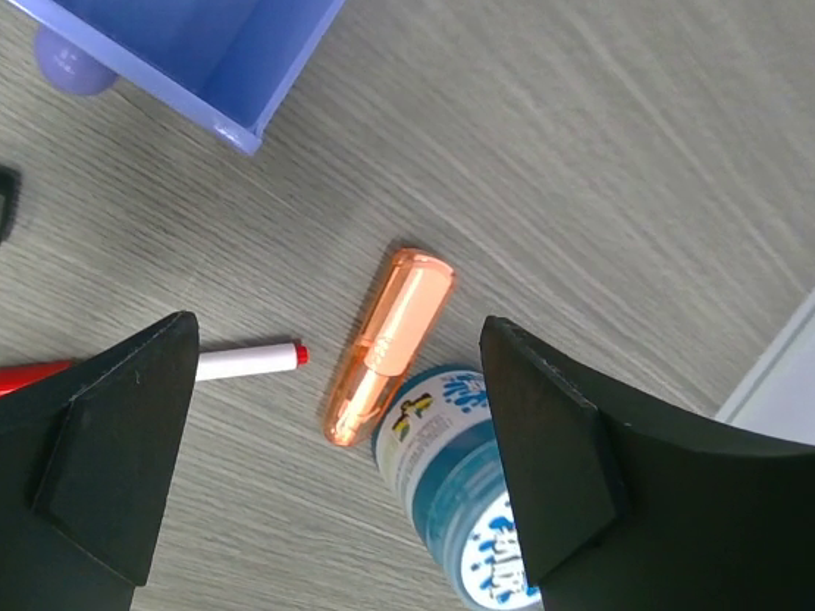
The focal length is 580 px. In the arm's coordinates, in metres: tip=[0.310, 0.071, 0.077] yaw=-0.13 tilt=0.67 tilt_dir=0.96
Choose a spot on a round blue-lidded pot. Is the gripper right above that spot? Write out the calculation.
Round blue-lidded pot: pixel (435, 445)
Where the gripper would land: (278, 258)
Gap right in the image ≈ 0.049 m
Gap up in the image ≈ -0.066 m
Image right, in the arm's axes = (cos(yaw), sin(yaw)) = (cos(-0.13), sin(-0.13)) = (0.992, -0.130)
Image up, in the arm's axes = (-sin(yaw), cos(yaw)) = (0.130, 0.992)
Move = gap right × image right + gap up × image up = 0.049 × (0.992, -0.130) + (-0.066) × (0.130, 0.992) = (0.040, -0.072) m
Target = tip + move = (0.310, 0.071) + (0.040, -0.072) = (0.350, -0.001) m
Distance to move = √(0.040² + (-0.072)²) = 0.082 m
Lined up (within 0.02 m)? 0.082 ≥ 0.02, so no
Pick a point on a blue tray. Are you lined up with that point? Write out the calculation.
Blue tray: pixel (203, 2)
Where the gripper would land: (278, 258)
Gap right in the image ≈ -0.021 m
Gap up in the image ≈ 0.085 m
Image right, in the arm's axes = (cos(yaw), sin(yaw)) = (cos(-0.13), sin(-0.13)) = (0.992, -0.130)
Image up, in the arm's axes = (-sin(yaw), cos(yaw)) = (0.130, 0.992)
Move = gap right × image right + gap up × image up = -0.021 × (0.992, -0.130) + 0.085 × (0.130, 0.992) = (-0.010, 0.087) m
Target = tip + move = (0.310, 0.071) + (-0.010, 0.087) = (0.300, 0.158) m
Distance to move = √((-0.010)² + 0.087²) = 0.088 m
Lined up (within 0.02 m)? 0.088 ≥ 0.02, so no
